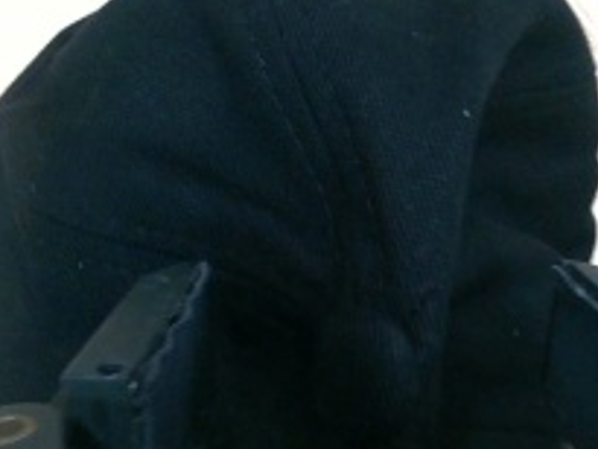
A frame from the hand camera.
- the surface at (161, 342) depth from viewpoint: 0.075 metres.
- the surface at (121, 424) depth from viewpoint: 0.067 metres.
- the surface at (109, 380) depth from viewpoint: 0.066 metres.
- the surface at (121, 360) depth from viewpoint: 0.070 metres.
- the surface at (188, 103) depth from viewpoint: 0.098 metres.
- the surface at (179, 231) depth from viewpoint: 0.098 metres.
